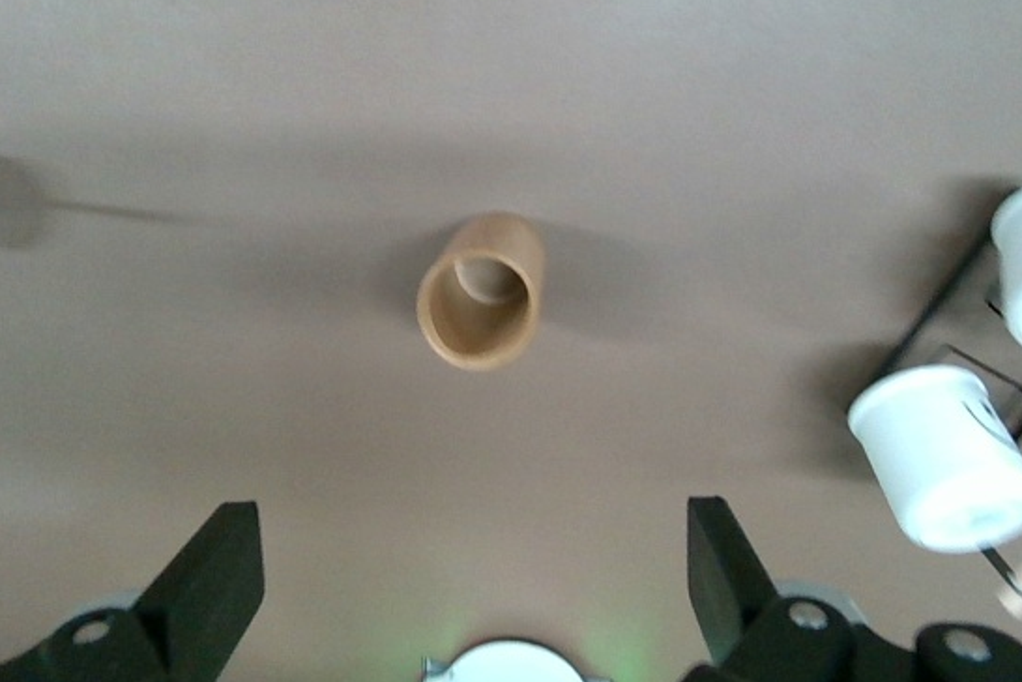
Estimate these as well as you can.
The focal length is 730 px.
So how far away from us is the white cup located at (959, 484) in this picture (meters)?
0.438 m

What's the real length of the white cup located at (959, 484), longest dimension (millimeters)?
125 mm

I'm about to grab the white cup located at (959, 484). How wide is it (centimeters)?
8.4 cm

